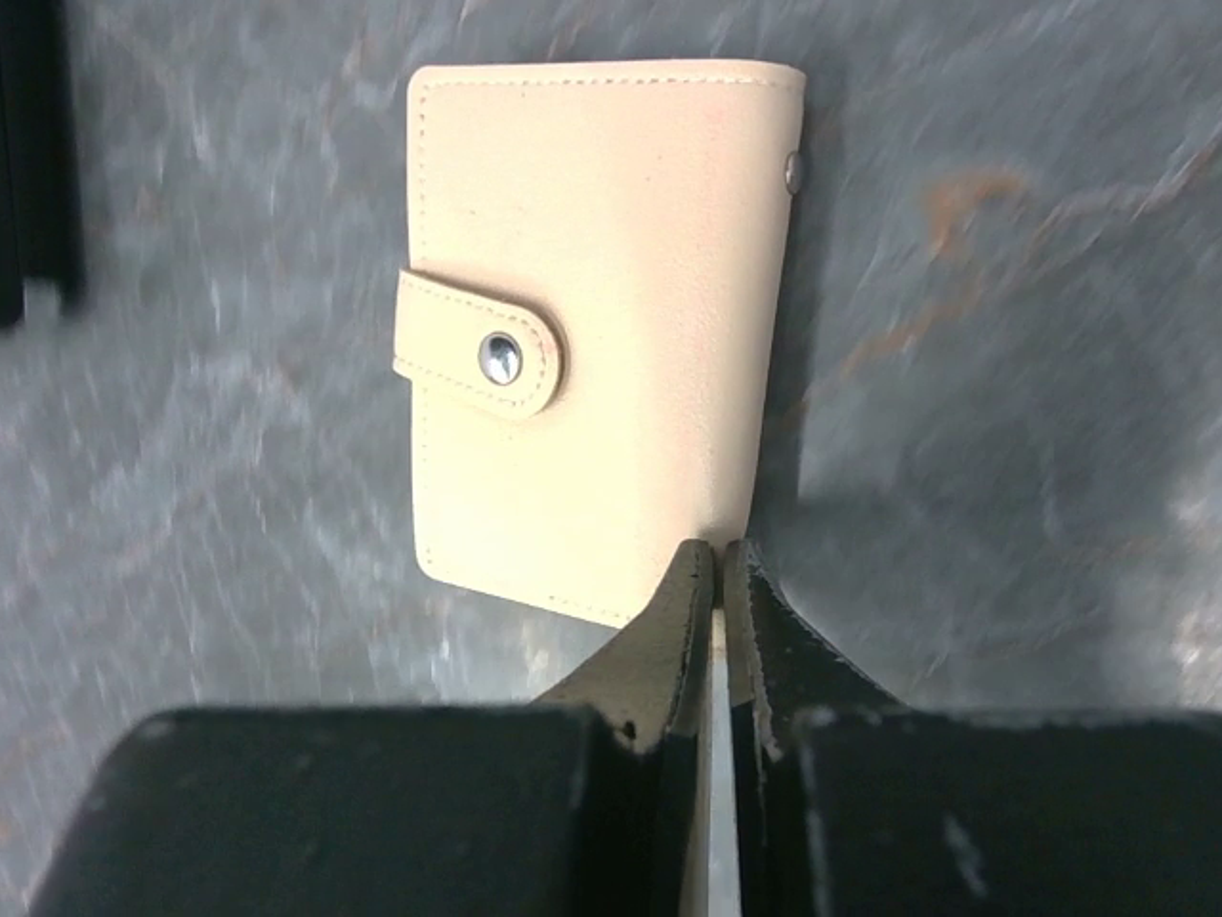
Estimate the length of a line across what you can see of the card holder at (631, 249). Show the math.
Physical size ≈ 10.3 cm
Edge pixels: (595, 619), (606, 63)
Size in the image = √((606 − 595)² + (619 − 63)²) = 556 px
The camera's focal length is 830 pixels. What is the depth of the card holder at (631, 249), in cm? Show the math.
Depth = focal length × physical size ÷ size in the image = 830 × 10.3 ÷ 556 = 15.4 cm
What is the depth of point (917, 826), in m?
0.031
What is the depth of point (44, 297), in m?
0.227
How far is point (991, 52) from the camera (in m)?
0.134
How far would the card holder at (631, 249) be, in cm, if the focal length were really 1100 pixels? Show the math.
Depth = focal length × physical size ÷ size in the image = 1100 × 10.3 ÷ 556 = 20.4 cm
